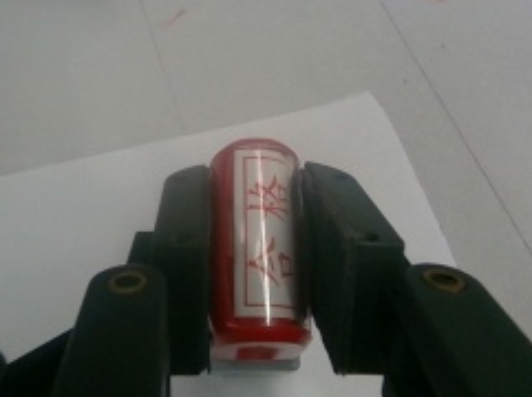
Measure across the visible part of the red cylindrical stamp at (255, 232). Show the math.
Real size: about 4.6 cm
Edges: (250, 139), (262, 359)
Size in the image = sqrt((262 - 250)^2 + (359 - 139)^2) = 220 px
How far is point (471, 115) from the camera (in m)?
0.170
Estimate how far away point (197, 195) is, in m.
0.093
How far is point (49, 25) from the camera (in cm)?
18.6
